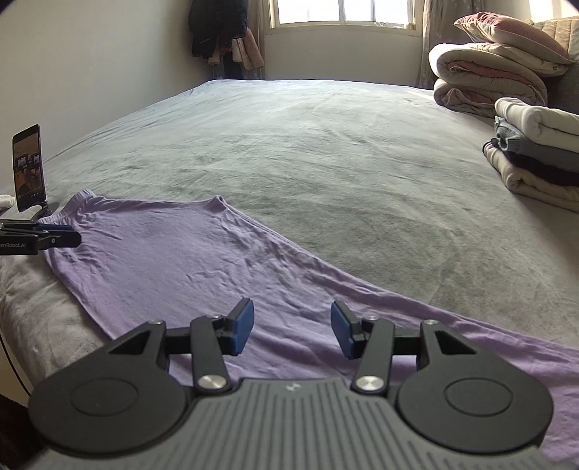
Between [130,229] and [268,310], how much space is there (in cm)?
21.5

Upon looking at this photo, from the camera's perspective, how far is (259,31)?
2077 millimetres

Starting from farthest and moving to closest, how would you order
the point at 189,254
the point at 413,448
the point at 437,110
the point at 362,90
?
the point at 362,90 > the point at 437,110 > the point at 189,254 > the point at 413,448

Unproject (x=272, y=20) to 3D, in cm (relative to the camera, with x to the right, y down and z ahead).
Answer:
(-18.6, -223.1, 203.7)

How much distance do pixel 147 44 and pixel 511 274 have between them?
2.575 metres

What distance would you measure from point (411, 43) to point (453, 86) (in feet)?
5.276

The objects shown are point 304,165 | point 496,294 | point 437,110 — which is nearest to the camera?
point 496,294

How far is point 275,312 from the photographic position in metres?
0.195

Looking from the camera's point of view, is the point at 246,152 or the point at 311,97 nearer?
the point at 246,152

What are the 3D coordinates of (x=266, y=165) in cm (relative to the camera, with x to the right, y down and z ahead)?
(-3.7, -11.8, 40.9)

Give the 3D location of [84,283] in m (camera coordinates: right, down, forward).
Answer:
(-0.218, 0.045, 0.220)

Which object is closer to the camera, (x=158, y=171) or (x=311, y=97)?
(x=158, y=171)

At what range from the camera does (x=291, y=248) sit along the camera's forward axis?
0.244 metres

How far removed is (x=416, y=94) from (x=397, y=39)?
4.782 ft

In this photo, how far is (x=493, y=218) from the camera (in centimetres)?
27.4

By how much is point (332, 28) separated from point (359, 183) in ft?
8.314

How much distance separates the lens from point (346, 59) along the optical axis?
2090 millimetres

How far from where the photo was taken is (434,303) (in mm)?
191

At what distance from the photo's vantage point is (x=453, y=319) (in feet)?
0.554

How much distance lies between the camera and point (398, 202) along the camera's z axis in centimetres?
30.8

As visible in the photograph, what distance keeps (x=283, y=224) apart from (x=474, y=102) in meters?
0.996

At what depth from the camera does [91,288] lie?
214mm

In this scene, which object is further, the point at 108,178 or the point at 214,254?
the point at 108,178
